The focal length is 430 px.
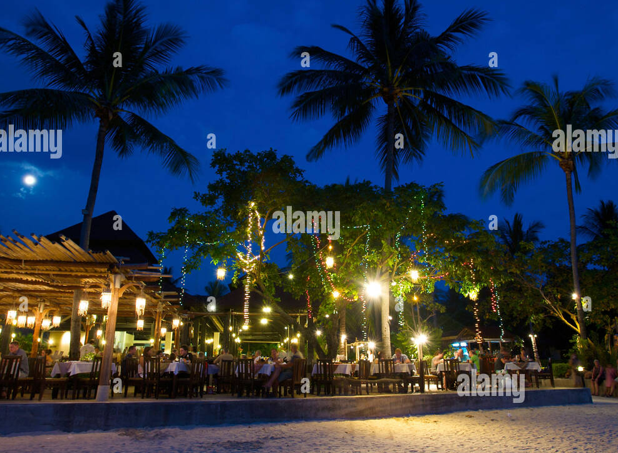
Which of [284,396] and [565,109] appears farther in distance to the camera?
[565,109]

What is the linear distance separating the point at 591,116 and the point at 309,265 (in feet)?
41.2

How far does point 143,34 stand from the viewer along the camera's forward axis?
1355 cm

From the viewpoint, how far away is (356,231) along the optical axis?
12.7 m

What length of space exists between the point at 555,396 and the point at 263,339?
689 inches

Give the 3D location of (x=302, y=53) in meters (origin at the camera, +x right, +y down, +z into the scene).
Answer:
(-0.24, -5.81, 15.08)

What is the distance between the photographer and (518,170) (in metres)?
17.3

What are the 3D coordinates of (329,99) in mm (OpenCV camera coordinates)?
(671, -4130, 14514)

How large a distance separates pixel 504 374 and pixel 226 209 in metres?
9.49

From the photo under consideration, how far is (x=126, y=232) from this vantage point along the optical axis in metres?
24.6

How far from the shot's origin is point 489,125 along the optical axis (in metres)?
14.1

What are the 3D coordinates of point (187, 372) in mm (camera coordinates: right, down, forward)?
(-2771, 3333, 9708)

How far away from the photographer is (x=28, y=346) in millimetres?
19764

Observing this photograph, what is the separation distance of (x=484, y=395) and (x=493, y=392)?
0.40 m

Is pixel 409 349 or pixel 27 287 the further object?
pixel 409 349

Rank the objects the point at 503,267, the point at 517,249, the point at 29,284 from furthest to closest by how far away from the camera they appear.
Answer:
1. the point at 517,249
2. the point at 503,267
3. the point at 29,284

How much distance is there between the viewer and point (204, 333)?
89.1 ft

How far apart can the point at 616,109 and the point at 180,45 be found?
1597cm

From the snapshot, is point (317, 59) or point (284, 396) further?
point (317, 59)

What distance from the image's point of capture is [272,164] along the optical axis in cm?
1336

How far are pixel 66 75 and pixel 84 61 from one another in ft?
3.48

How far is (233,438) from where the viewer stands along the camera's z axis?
20.5ft

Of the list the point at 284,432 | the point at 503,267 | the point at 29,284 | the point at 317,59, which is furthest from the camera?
the point at 503,267
